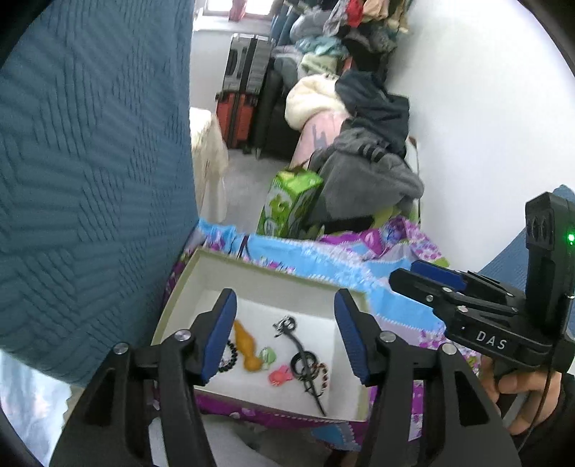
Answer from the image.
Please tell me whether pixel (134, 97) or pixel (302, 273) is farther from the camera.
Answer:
pixel (302, 273)
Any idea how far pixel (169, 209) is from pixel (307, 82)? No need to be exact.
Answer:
108 centimeters
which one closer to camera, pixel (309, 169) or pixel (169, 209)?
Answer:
pixel (169, 209)
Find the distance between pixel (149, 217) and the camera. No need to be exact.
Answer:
22 centimeters
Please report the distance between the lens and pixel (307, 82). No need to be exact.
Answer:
97 centimeters
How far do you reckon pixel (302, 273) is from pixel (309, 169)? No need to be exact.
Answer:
60 centimeters
